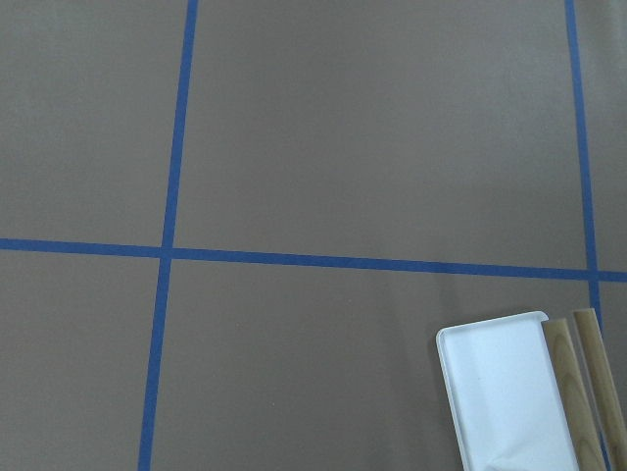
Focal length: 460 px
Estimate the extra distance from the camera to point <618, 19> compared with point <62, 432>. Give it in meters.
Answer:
0.118 m
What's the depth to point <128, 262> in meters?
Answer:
0.402 m
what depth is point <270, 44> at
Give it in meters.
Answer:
0.452 m
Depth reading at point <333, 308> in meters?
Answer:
0.408 m
